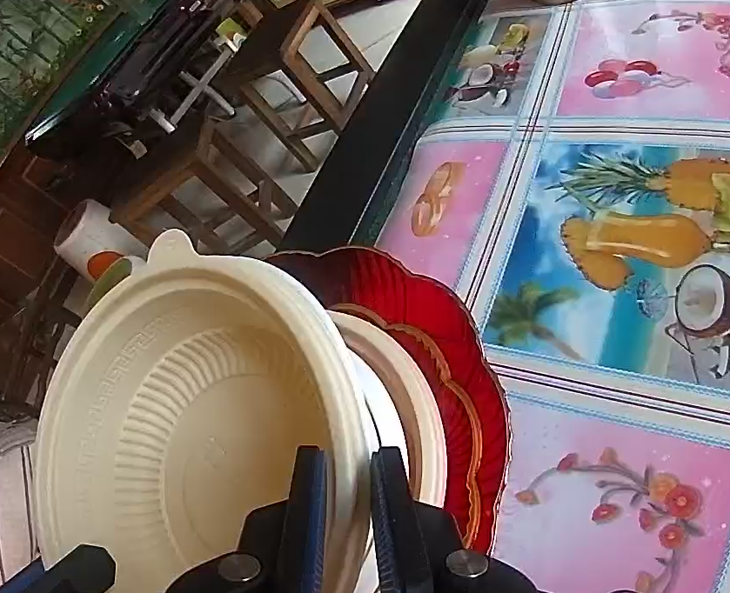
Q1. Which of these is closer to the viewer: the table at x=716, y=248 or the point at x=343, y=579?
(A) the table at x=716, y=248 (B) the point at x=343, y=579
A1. B

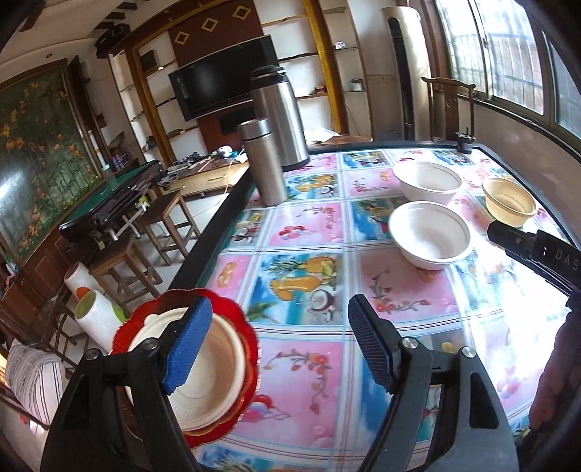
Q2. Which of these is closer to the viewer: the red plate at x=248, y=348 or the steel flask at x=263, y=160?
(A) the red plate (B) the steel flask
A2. A

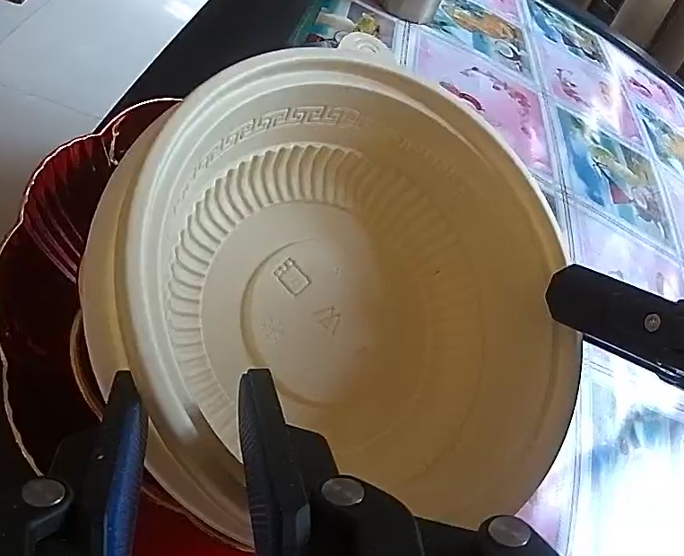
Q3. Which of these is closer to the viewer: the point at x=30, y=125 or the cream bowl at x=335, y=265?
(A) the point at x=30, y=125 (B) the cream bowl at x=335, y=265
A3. B

